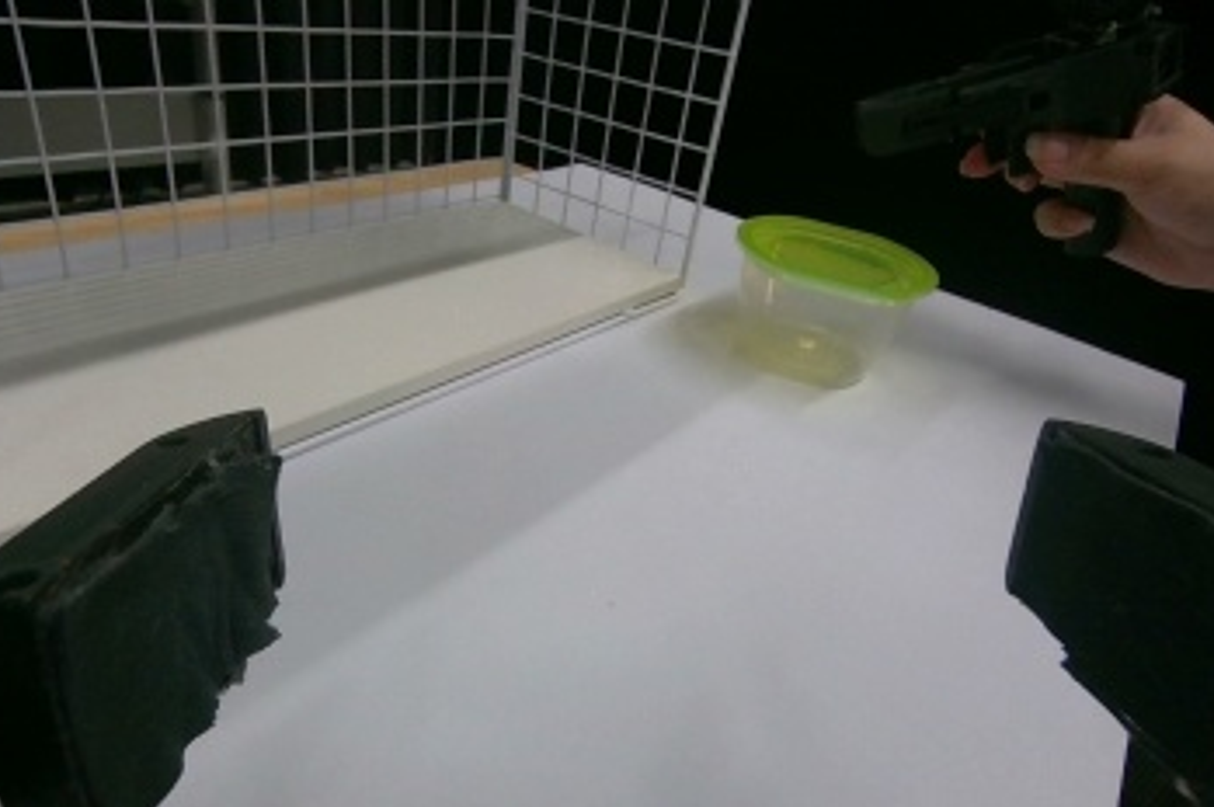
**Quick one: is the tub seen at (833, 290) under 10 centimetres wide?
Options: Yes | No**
Yes

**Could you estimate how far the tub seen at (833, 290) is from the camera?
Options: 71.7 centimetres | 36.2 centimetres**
36.2 centimetres

